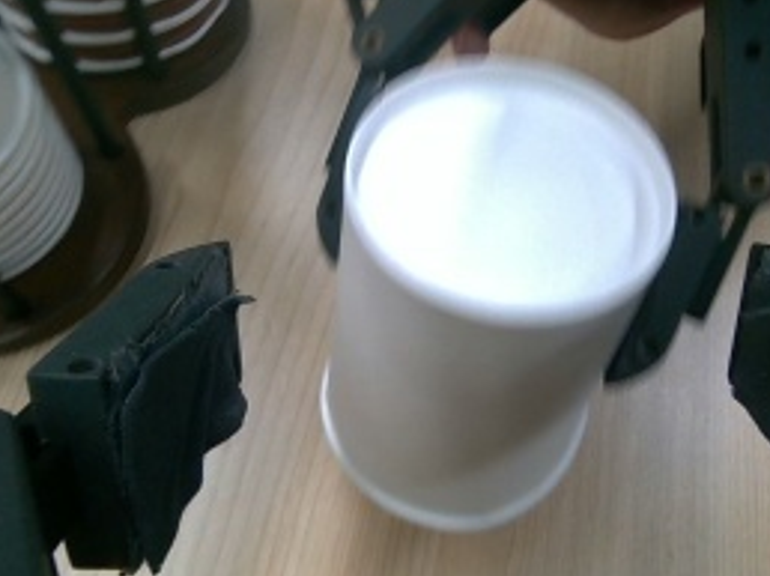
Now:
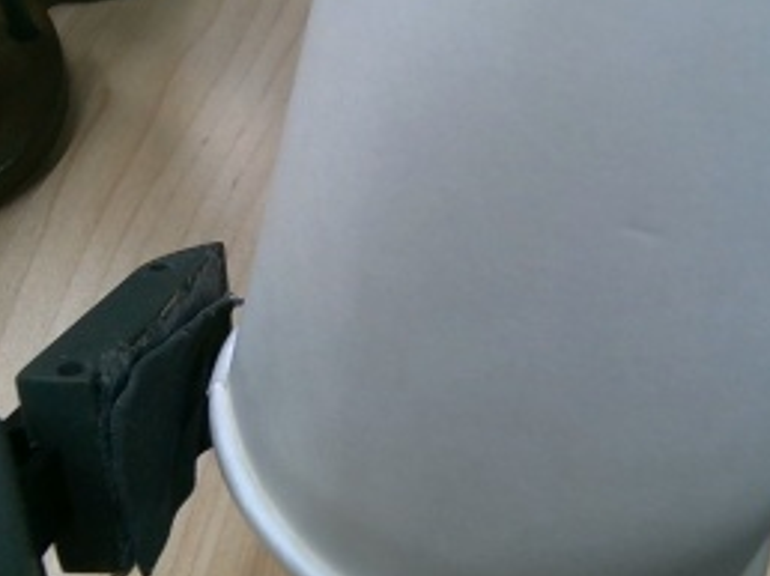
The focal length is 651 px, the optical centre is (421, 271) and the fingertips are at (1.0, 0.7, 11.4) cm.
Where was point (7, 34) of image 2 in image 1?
[99, 154]
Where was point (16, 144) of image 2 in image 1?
[114, 249]
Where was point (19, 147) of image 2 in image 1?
[117, 251]
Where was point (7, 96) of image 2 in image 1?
[103, 210]
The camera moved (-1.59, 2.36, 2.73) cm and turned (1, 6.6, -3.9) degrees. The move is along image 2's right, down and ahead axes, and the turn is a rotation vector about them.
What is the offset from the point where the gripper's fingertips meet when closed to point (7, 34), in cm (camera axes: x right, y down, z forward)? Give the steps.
In image 1: (99, 154)
Lens distortion: small
Corrected for the turn = (99, 154) rotated by (-1, -6.6, 3.9) degrees = (10, 133)
Shift in y = 133 - 34 = 99 px
Pixels from centre = 133 - 271 = -138 px
Depth = (focal length · move down - pixels from centre · move ahead) / shift = (651 · 2.36 - (-138) · 2.73) / 99 = (1536.36 - (-376.74)) / 99 = 1913.1 / 99 = 19.3 cm
Right of the camera ≈ -12.4 cm
Down from the camera ≈ -7.2 cm
Offset = (right, down, depth) - fingertips = (-12.4, -7.2, 19.3) - (1.0, 0.7, 11.4) = (-13.4, -7.9, 7.9) cm
Would the fingertips close on that exact spot? no
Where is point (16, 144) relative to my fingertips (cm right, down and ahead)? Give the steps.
In image 1: (114, 249)
Lens distortion: small
Corrected for the turn = (114, 249) rotated by (-1, -6.6, 3.9) degrees = (19, 235)
Shift in y = 235 - 144 = 91 px
Pixels from centre = 235 - 271 = -36 px
Depth = (focal length · move down - pixels from centre · move ahead) / shift = (651 · 2.36 - (-36) · 2.73) / 91 = (1536.36 - (-98.28)) / 91 = 1634.64 / 91 = 18.0 cm
Right of the camera = (x - centre x) · depth / focal length = (16 - 421) · 18.0 / 651 = -11.2 cm
Down from the camera = (y - centre y) · depth / focal length = (144 - 271) · 18.0 / 651 = -3.5 cm
Offset = (right, down, depth) - fingertips = (-11.2, -3.5, 18.0) - (1.0, 0.7, 11.4) = (-12.2, -4.2, 6.6) cm
Would the fingertips close on that exact spot? no
